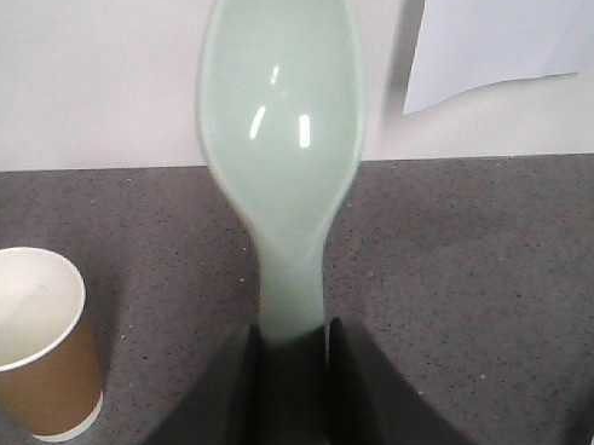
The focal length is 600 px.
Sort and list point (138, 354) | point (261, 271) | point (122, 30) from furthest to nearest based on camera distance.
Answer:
point (122, 30), point (138, 354), point (261, 271)

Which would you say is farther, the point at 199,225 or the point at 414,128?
the point at 414,128

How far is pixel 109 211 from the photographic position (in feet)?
1.927

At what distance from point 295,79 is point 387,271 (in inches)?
16.47

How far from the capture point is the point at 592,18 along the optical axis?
53.9 centimetres

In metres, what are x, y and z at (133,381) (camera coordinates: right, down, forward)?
(-0.126, 0.123, 0.464)

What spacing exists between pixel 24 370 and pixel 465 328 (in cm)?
34.0

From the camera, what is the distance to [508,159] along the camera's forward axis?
65.8 cm

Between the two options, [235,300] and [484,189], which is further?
[484,189]

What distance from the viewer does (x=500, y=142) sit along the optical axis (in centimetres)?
64.4

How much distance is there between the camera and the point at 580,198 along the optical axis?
0.618 meters

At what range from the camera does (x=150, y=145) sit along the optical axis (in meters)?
0.614

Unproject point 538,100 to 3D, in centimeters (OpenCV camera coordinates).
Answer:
(24.5, -12.3, 60.9)

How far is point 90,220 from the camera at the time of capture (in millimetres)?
578

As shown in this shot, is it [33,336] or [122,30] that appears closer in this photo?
[33,336]

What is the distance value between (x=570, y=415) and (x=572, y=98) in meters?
0.320

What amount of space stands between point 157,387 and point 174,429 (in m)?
0.406

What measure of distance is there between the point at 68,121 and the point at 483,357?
1.442ft

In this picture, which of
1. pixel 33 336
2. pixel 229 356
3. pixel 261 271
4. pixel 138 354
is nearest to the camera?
pixel 229 356

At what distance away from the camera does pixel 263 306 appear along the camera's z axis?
0.120 meters

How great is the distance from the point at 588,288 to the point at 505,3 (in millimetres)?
260

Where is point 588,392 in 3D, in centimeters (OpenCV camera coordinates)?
(22.5, 13.1, 46.9)

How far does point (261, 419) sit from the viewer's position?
111mm
